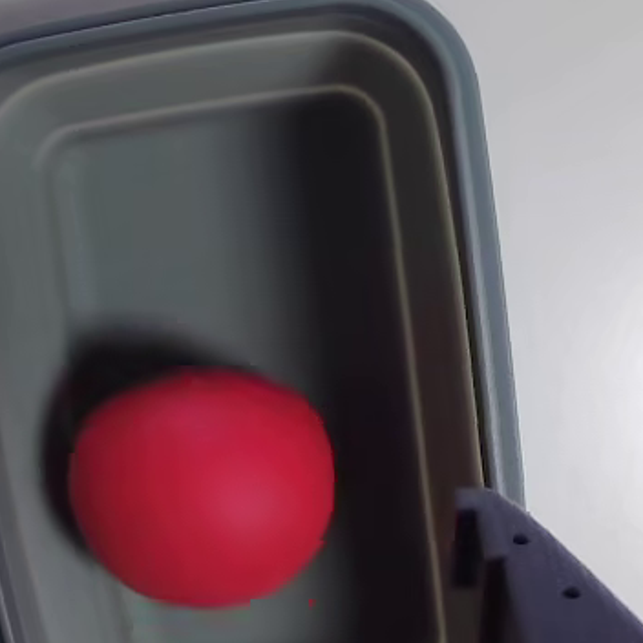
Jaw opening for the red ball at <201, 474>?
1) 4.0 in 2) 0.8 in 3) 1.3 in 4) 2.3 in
4
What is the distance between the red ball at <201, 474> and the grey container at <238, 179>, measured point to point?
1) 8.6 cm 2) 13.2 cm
1
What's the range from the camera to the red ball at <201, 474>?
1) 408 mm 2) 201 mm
2
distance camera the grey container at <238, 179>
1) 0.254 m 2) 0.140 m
1
